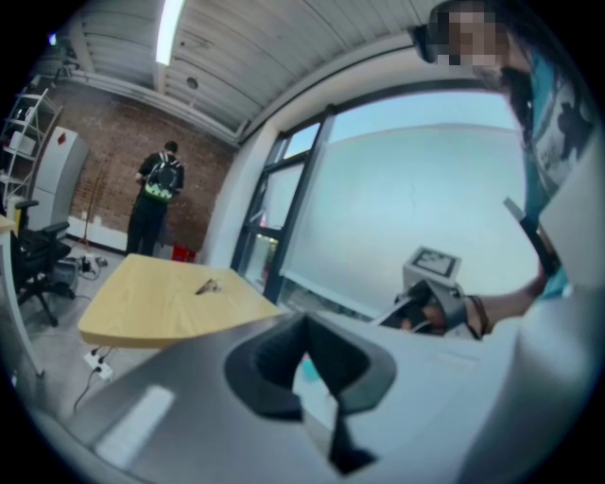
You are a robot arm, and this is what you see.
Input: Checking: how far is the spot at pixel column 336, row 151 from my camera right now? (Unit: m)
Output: It's about 1.167 m away.
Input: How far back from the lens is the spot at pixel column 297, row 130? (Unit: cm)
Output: I'd estimate 172.7 cm.
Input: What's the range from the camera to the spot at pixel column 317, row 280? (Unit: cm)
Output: 102.7 cm.
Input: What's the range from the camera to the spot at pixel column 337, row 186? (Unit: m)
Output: Somewhere near 1.084 m.
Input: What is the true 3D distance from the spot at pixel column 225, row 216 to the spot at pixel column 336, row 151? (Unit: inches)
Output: They're about 58.6 in apart.
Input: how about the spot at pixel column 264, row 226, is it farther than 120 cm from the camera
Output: yes
